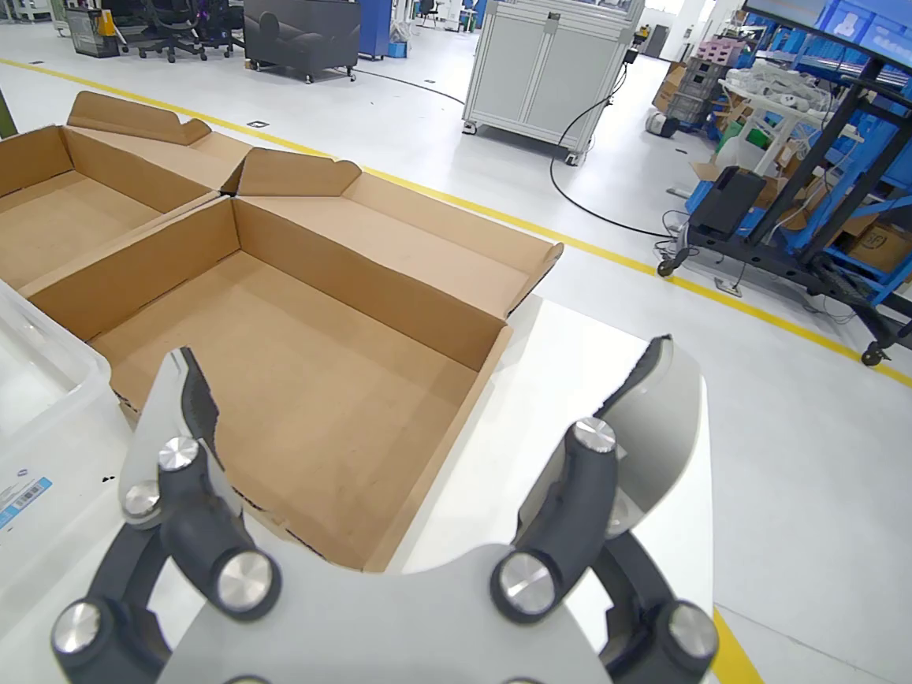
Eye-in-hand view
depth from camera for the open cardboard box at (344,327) Approx. 15.0 inches
